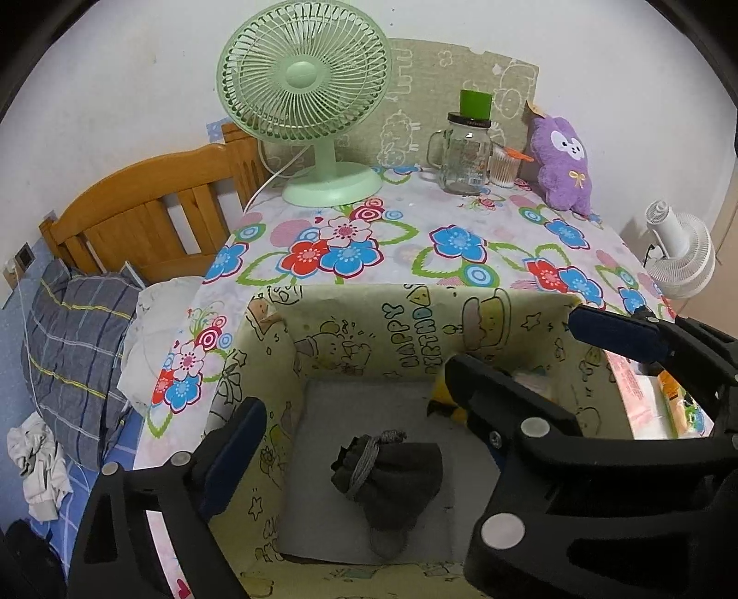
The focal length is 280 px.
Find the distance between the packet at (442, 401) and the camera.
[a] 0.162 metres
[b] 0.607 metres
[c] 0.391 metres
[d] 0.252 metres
[a] 0.162 metres

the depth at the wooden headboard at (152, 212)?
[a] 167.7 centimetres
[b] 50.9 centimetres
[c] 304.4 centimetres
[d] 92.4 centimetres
[b] 50.9 centimetres

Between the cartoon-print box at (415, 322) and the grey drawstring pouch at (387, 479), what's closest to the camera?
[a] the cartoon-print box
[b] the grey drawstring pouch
[b] the grey drawstring pouch

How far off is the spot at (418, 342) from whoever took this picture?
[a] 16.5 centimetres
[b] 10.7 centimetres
[a] 16.5 centimetres

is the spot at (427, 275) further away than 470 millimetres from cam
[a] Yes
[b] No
[b] No

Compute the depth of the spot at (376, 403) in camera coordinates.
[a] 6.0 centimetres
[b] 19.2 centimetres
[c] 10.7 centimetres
[b] 19.2 centimetres

